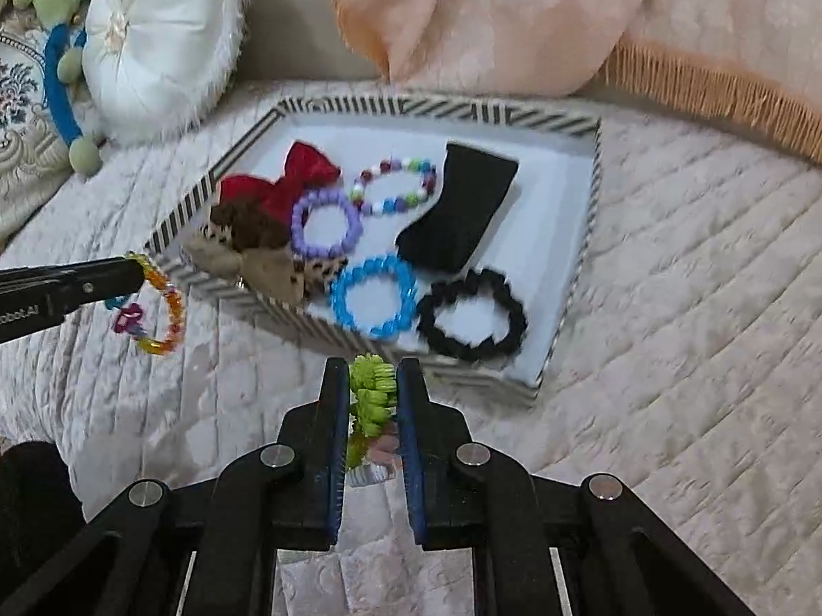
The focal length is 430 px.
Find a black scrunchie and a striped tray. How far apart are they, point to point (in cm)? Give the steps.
Black scrunchie: at (446, 292), depth ≈ 25.8 cm
Striped tray: at (535, 242), depth ≈ 27.5 cm
Offset in the image plane ≈ 7.3 cm
Depth offset = 27.5 − 25.8 = 1.7 cm
Total distance = √(offset in the image plane² + depth offset²) = √(7.3² + 1.7²) = 7.5 cm
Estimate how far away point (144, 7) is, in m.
0.465
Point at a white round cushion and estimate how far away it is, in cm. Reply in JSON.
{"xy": [164, 22], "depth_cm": 46.0}
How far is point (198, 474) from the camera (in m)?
0.229
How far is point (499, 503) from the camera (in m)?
0.064
